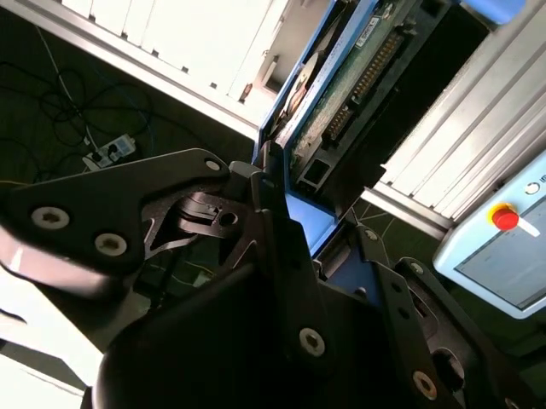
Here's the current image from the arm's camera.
### please estimate depth for the surface at (395, 323)
A: 8.2 centimeters
B: 2.5 centimeters
C: 4.5 centimeters
A

### Which is at a greater distance from the camera, the surface at (304, 237) or the surface at (496, 177)?
A: the surface at (304, 237)
B: the surface at (496, 177)
B

### Which is farther from the spot the photo was taken from, the surface at (213, 253) or the surface at (225, 371)?
A: the surface at (213, 253)
B: the surface at (225, 371)
A

